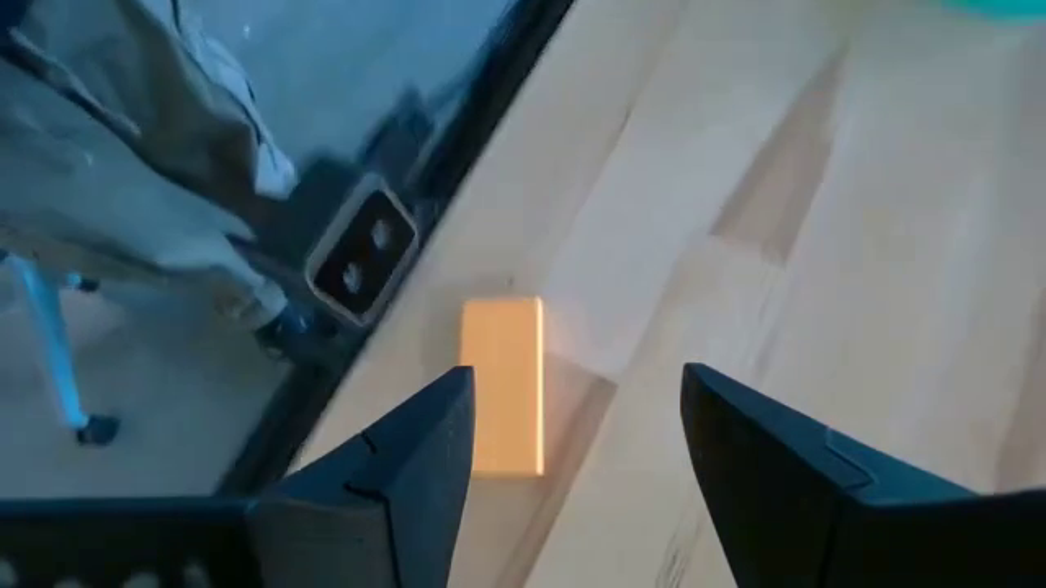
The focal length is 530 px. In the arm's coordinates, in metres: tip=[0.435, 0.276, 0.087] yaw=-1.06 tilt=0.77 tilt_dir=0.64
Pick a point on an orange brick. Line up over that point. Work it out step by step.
Orange brick: pixel (502, 387)
Going straight down, the gripper lands at: (591, 443)
Gap right in the image ≈ -0.030 m
Gap up in the image ≈ 0.018 m
Image right, in the arm's axes = (cos(yaw), sin(yaw)) = (cos(-1.06), sin(-1.06)) = (0.489, -0.872)
Image up, in the arm's axes = (-sin(yaw), cos(yaw)) = (0.872, 0.489)
Move = gap right × image right + gap up × image up = -0.030 × (0.489, -0.872) + 0.018 × (0.872, 0.489) = (0.001, 0.035) m
Goal = tip + move = (0.435, 0.276) + (0.001, 0.035) = (0.436, 0.311) m
Length of the move = √(0.001² + 0.035²) = 0.035 m
Lined up before moving (within 0.02 m)? 0.035 ≥ 0.02, so no
